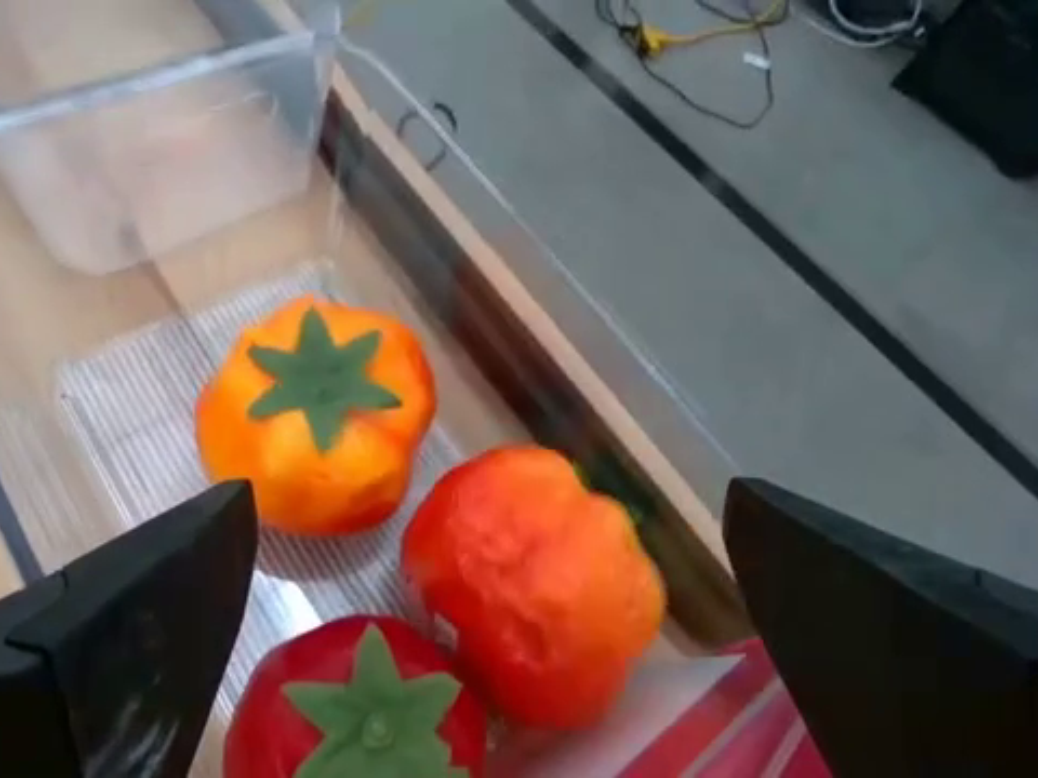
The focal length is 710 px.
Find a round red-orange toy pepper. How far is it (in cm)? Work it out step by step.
Pixel: (318, 398)
Endpoints: (271, 526), (353, 307)
Apparent span = √((353 - 271)² + (526 - 307)²) = 234 px
Physical span ≈ 7.4 cm
Depth = focal length · physical span / apparent span = 710 · 7.4 / 234 = 22.5 cm
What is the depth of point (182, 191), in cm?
27.8
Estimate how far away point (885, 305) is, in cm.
160.7
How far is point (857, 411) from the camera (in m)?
1.430
